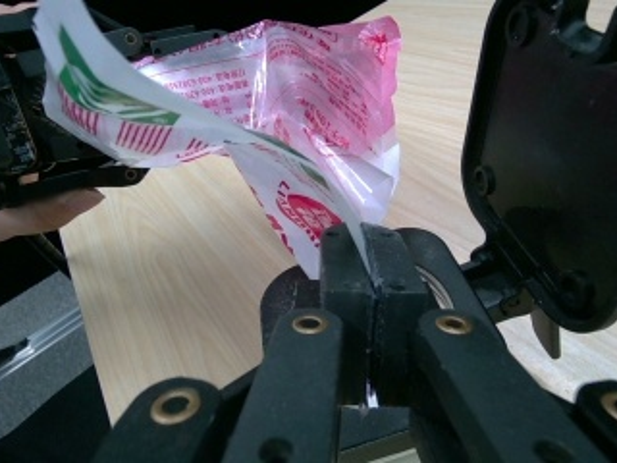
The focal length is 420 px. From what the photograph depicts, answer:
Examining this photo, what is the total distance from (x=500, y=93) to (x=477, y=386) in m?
0.096

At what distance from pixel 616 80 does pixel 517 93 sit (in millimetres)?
34

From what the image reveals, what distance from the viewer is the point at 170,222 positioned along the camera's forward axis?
370 mm

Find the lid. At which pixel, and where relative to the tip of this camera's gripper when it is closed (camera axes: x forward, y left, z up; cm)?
[594,153], offset (-2.4, -5.0, 2.3)

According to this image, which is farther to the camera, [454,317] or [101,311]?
[101,311]

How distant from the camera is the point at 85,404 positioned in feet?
1.268

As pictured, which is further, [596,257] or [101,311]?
[101,311]

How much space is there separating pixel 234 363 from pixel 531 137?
19.9cm

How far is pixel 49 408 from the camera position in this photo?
16.16 inches

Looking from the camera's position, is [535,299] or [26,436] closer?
[535,299]

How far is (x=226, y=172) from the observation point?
399 mm

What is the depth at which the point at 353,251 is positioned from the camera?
3.69 inches

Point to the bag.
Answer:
(317, 87)

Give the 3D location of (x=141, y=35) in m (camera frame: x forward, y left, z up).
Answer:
(0.188, 0.074, 0.088)

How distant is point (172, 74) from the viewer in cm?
17.6

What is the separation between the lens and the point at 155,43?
0.186 meters

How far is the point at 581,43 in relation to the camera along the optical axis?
0.086 m

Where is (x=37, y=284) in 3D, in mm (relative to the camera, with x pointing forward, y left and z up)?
(1455, 929, -182)
